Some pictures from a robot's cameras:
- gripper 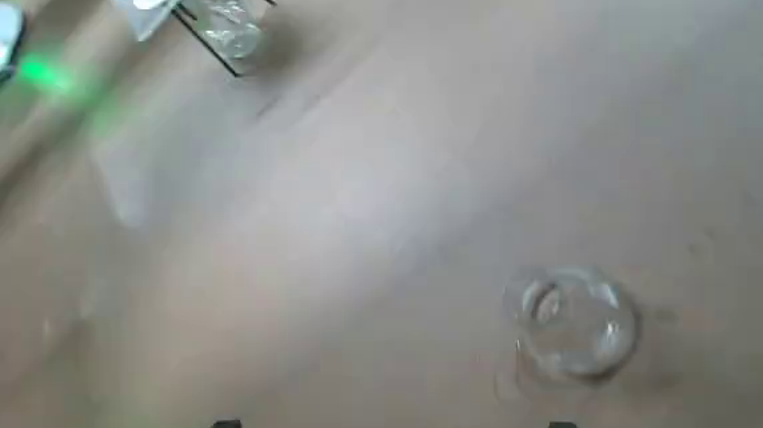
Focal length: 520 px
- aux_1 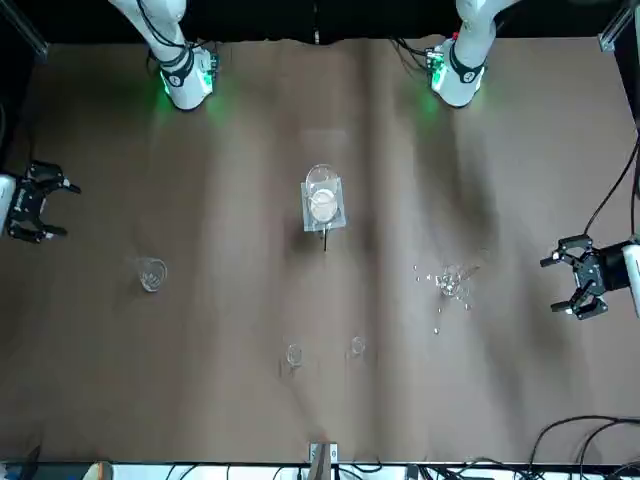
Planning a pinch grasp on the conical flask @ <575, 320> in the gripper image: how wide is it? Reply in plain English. Edge to edge, the conical flask @ <575, 320> in the gripper image spans 10.2 centimeters.
